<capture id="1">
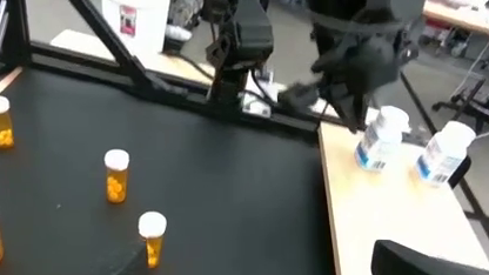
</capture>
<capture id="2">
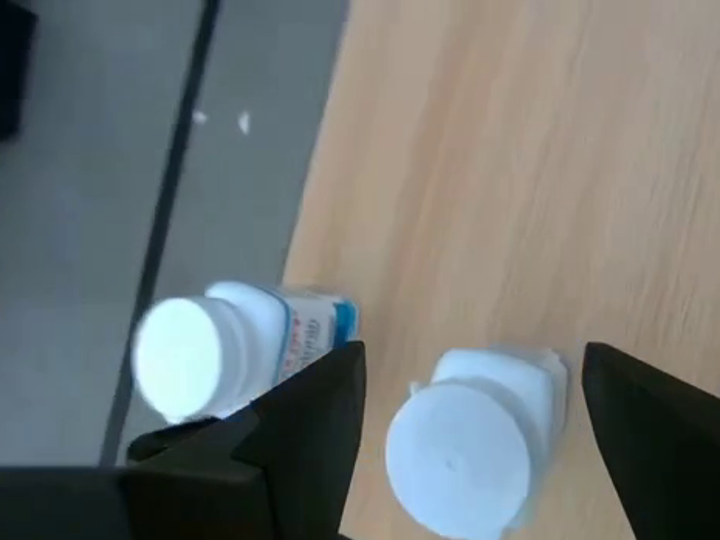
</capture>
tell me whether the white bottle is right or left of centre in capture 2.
left
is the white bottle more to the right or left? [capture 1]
right
